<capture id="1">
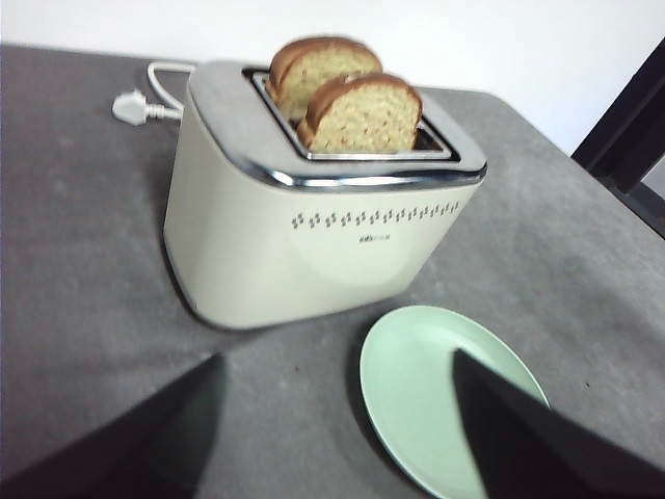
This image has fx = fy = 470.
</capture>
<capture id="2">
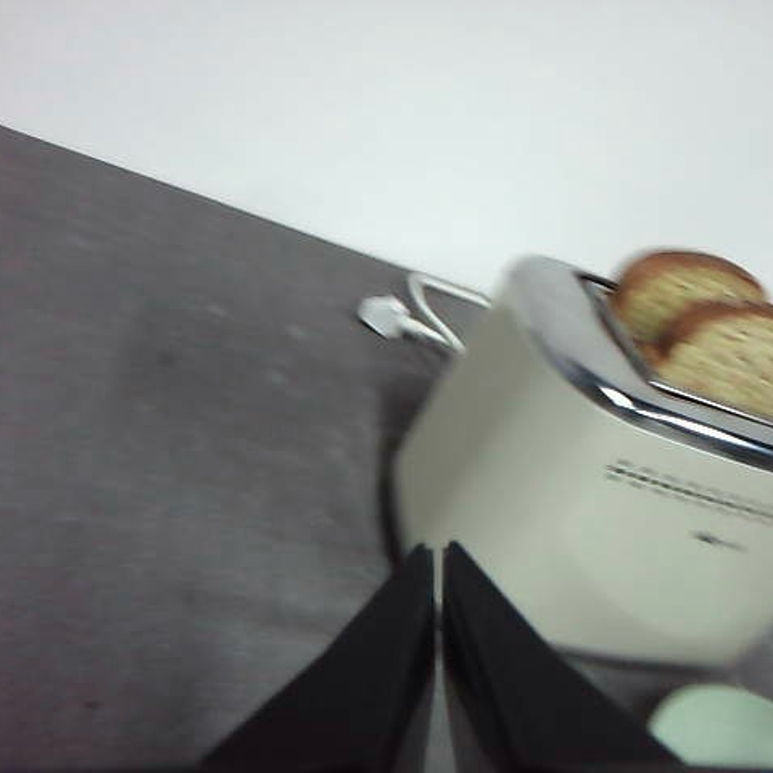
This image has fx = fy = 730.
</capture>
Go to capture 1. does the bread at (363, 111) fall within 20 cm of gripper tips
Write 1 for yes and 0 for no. 0
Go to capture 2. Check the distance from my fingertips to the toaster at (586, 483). 22.8 cm
